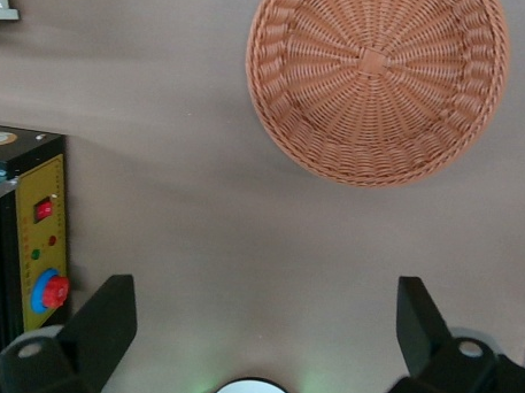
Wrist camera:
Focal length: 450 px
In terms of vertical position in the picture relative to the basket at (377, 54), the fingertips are further down.
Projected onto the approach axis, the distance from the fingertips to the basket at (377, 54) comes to 393 millimetres.
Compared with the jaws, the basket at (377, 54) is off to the right.
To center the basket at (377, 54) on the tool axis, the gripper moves 104 millimetres to the right and 92 millimetres up.
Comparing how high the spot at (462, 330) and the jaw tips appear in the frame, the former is lower.
